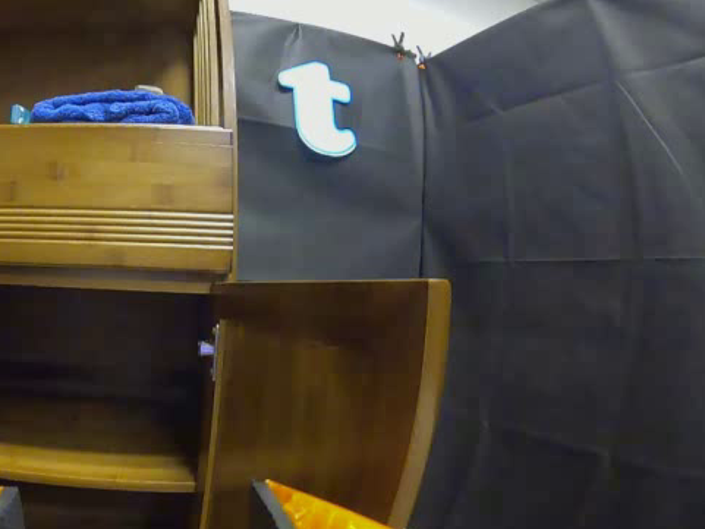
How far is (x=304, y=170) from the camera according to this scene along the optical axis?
107.0 centimetres

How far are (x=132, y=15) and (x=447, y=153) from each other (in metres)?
0.820

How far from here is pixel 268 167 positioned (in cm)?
102.9

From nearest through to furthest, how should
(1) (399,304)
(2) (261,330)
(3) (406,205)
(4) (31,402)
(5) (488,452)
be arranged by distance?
(1) (399,304)
(2) (261,330)
(4) (31,402)
(5) (488,452)
(3) (406,205)

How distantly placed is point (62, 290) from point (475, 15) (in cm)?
172.3

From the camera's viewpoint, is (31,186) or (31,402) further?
(31,402)

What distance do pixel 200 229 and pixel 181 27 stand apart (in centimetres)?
61.5

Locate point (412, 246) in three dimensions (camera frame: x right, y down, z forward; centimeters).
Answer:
(15.8, -5.0, 121.1)

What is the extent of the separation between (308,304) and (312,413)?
2.51 inches

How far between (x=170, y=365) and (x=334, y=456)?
0.639 meters

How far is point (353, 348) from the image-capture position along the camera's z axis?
0.204 m

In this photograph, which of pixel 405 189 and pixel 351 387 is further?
pixel 405 189

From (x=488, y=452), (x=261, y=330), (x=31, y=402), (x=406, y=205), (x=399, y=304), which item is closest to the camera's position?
(x=399, y=304)

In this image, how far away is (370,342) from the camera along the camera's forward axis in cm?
19.4

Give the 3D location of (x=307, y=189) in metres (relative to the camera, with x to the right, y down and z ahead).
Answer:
(-0.098, -0.191, 1.069)

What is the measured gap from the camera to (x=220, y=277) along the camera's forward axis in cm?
41.2

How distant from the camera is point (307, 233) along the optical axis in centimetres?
105.8

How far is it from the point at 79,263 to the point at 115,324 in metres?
0.417

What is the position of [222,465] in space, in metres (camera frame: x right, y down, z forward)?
(-0.095, 0.191, 0.353)

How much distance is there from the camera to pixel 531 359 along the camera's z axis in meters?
0.922

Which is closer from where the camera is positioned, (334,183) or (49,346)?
(49,346)

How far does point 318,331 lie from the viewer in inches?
9.15

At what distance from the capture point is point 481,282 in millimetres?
1065
